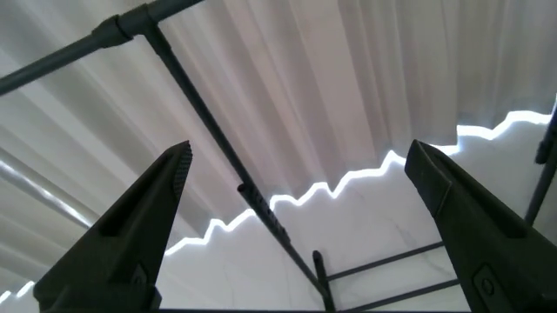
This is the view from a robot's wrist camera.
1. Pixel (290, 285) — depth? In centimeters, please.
116.1 centimeters
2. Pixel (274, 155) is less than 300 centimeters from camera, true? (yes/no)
yes
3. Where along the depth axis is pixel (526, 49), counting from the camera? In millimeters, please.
1064 millimeters
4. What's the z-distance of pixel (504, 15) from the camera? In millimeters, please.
966 millimeters
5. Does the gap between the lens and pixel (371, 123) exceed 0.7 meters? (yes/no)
yes
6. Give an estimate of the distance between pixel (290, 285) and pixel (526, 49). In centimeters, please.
130.3 centimeters
